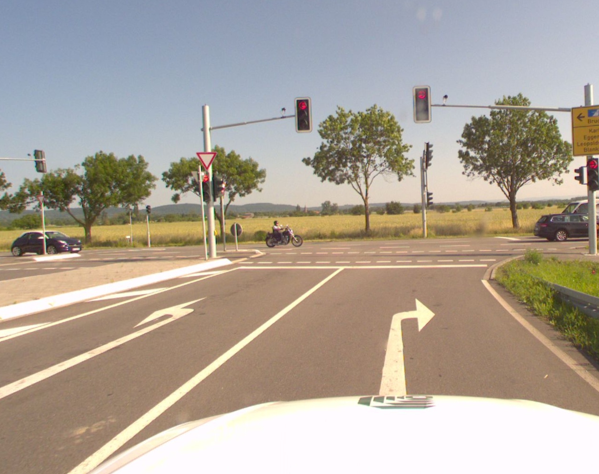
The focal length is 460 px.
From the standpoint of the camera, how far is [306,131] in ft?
59.4

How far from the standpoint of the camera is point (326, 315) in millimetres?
7291

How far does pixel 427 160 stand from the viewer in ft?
91.8

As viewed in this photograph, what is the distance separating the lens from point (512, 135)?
141 feet

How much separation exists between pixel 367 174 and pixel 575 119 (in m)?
29.1

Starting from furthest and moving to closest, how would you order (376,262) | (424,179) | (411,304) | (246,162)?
(246,162) > (424,179) > (376,262) > (411,304)

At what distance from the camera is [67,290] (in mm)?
10364

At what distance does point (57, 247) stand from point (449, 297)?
26.9 meters

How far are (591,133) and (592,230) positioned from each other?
337 inches

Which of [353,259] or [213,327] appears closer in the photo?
[213,327]

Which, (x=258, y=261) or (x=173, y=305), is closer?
(x=173, y=305)

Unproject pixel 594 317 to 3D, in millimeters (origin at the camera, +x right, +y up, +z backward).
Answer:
(3937, -1076, -5527)

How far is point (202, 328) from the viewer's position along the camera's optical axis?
6.88 m

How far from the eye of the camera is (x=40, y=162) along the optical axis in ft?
102

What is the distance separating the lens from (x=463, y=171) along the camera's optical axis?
4271 cm

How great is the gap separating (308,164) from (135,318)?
1405 inches

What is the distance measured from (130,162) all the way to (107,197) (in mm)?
4985

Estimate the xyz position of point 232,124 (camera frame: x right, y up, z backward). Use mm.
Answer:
(-2514, 4449, -19072)

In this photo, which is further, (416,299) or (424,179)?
(424,179)

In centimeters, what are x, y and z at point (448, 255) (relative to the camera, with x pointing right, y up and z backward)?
(556, -70, -1637)

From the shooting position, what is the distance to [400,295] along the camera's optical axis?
28.8ft

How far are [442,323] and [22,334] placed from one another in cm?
580

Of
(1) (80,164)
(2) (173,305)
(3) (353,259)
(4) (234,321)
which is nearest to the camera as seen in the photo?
(4) (234,321)
